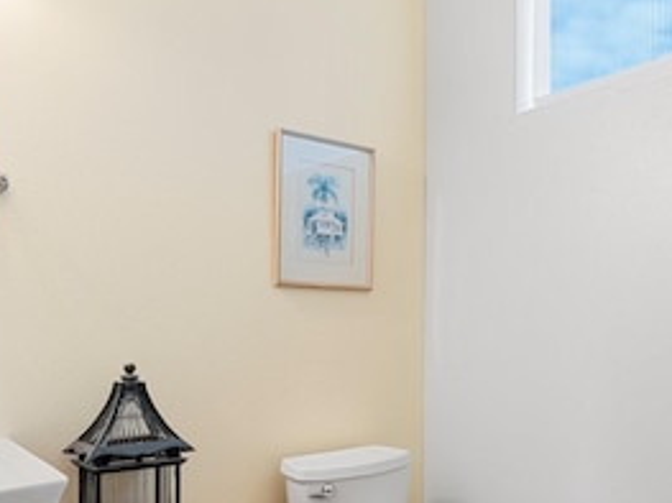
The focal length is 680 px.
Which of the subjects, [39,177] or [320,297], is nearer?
[39,177]

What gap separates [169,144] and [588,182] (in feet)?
3.78

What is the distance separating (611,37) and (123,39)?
1333mm

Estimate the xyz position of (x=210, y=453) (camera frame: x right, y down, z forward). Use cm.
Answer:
(-35, 57, 185)

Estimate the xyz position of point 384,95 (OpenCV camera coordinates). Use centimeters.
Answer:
(16, -51, 238)

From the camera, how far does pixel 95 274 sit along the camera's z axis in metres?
1.71

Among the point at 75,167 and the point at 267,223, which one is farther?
the point at 267,223

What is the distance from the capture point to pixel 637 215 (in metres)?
1.82

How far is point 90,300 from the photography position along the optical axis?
1698 mm

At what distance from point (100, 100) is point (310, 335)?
88 cm

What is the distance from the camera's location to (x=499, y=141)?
221 cm

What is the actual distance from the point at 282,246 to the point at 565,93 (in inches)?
36.6

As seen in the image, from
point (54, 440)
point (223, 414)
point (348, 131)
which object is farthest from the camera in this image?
point (348, 131)

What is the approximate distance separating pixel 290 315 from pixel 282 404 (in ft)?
0.89

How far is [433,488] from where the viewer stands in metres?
2.30

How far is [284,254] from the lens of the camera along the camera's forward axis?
205 cm

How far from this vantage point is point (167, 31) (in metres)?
1.91

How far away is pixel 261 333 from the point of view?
78.6 inches

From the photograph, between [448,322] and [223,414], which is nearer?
[223,414]

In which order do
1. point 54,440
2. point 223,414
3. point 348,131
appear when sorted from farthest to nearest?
point 348,131, point 223,414, point 54,440

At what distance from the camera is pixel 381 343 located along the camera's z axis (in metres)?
2.29

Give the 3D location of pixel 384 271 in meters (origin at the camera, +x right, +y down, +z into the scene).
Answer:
(0.17, 0.08, 2.32)

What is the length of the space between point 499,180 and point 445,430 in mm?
849
